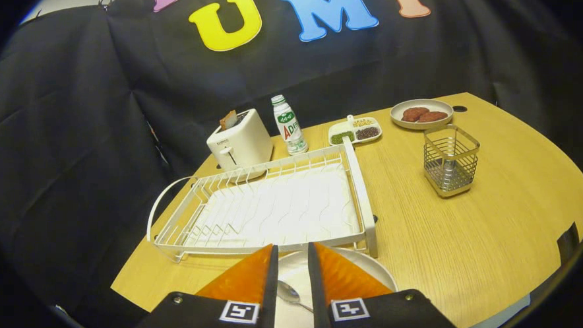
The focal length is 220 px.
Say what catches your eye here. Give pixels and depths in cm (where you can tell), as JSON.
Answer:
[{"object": "metal spoon", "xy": [289, 294]}, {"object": "white dish rack", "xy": [275, 205], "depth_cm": 43.7}, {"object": "white toaster", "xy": [239, 142], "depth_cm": 54.0}, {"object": "white plate", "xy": [370, 270]}, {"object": "small bottle", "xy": [288, 125], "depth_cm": 57.6}, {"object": "wire basket", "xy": [450, 160]}]

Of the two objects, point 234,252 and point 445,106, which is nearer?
point 234,252

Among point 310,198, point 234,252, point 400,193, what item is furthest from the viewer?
point 310,198

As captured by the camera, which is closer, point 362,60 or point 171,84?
point 362,60

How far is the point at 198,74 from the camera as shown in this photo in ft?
2.723

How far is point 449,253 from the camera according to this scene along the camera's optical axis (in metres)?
0.189

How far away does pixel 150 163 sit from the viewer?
0.968 m

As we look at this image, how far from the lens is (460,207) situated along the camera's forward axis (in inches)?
9.50

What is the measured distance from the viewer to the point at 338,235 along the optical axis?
0.302 m

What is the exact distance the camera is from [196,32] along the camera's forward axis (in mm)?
720

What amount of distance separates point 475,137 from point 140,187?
1327mm

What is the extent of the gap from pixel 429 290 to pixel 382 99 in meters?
0.838

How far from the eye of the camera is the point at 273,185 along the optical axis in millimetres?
519

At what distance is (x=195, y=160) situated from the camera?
3.519 ft

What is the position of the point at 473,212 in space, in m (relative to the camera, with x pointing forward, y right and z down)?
(0.218, 0.260, 0.082)

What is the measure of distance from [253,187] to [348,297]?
1.570 feet

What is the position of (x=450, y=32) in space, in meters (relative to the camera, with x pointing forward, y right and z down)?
(0.580, 0.720, -0.679)

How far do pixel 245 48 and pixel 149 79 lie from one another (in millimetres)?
535
